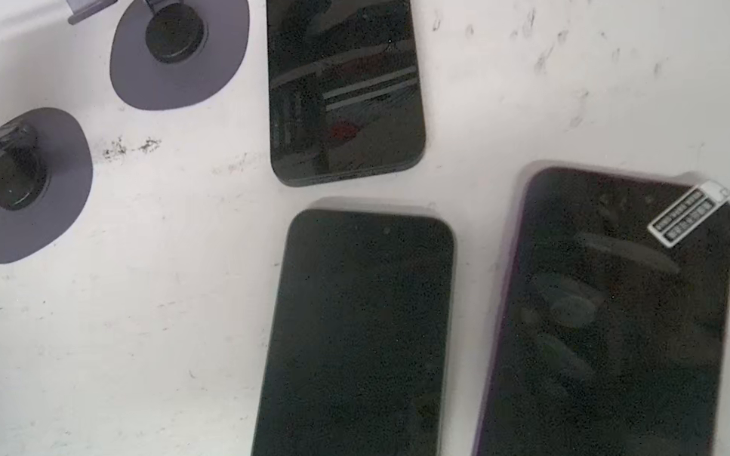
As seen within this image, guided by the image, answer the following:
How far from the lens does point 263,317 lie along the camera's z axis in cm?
21.9

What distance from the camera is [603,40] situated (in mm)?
246

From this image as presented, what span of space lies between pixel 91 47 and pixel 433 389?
25.8cm

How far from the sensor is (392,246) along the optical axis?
0.214 m

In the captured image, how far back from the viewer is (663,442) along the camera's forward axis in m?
0.184

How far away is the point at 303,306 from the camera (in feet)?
0.687

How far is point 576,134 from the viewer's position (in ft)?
0.763

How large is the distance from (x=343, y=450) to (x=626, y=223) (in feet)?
0.438

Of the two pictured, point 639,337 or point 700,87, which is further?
point 700,87

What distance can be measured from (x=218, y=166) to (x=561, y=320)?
0.537ft

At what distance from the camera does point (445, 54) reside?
9.95 inches

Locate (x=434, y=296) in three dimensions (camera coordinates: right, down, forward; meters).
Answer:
(0.026, 0.026, 0.206)

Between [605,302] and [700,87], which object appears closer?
[605,302]

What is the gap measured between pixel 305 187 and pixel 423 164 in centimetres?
5.4

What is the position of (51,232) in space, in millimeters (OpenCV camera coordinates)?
(-164, 2, 245)

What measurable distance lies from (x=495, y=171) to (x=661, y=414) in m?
0.103

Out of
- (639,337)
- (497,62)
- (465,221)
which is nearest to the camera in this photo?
(639,337)

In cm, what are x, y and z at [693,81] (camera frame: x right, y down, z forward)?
(13.2, -5.5, 23.5)

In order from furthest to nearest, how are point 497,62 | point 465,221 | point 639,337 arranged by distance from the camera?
1. point 497,62
2. point 465,221
3. point 639,337

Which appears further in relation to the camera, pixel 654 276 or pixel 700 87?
pixel 700 87

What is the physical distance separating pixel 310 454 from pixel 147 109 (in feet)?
0.607

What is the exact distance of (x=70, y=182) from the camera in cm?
25.4

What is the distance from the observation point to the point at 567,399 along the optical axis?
19.1 cm
